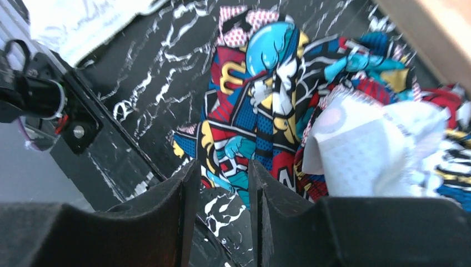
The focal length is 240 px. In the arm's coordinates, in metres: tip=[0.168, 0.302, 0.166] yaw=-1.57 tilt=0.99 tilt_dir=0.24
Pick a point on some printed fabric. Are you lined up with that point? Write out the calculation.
Printed fabric: pixel (279, 69)
Going straight down, the gripper lands at: (269, 158)
Error right in the picture ≈ 0.020 m
Error up in the picture ≈ 0.092 m
Picture right, in the arm's axes = (cos(yaw), sin(yaw)) = (cos(-1.57), sin(-1.57)) = (0.001, -1.000)
Picture up, in the arm's axes = (-sin(yaw), cos(yaw)) = (1.000, 0.001)
Move = error right · picture right + error up · picture up = 0.020 · (0.001, -1.000) + 0.092 · (1.000, 0.001) = (0.092, -0.020) m
Goal = tip + move = (0.168, 0.302) + (0.092, -0.020) = (0.260, 0.282) m
Length of the move = √(0.092² + (-0.020)²) = 0.094 m
Lined up (within 0.02 m)? 0.094 ≥ 0.02, so no
